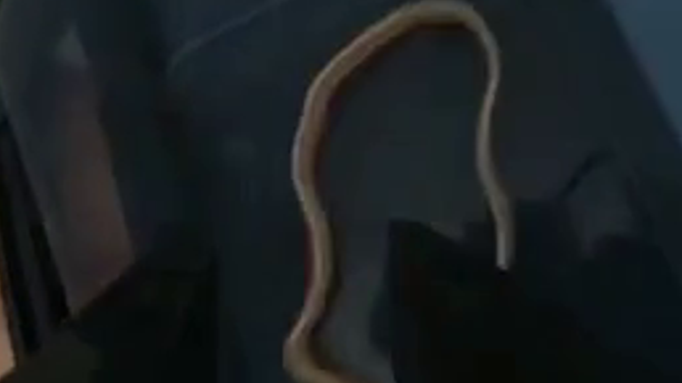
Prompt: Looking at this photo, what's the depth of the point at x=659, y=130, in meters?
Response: About 0.25 m

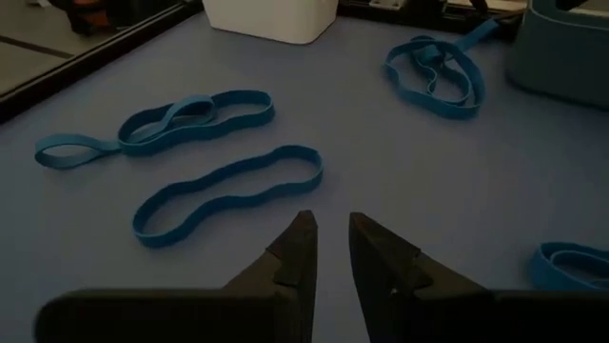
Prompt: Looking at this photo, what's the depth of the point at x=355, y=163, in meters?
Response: About 0.28 m

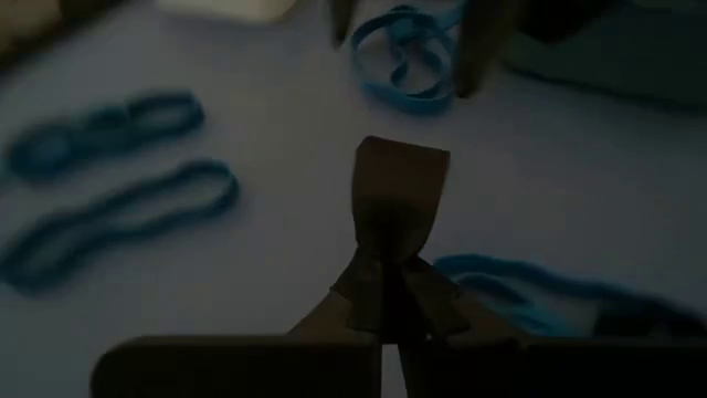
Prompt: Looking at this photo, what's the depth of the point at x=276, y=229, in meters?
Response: About 0.24 m

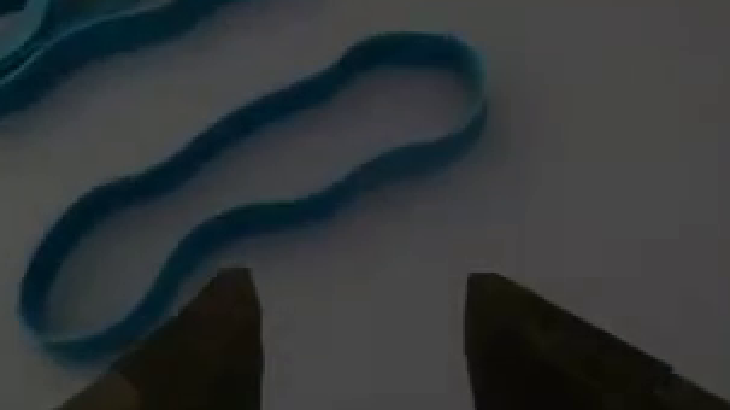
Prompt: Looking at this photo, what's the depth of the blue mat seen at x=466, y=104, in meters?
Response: About 0.25 m

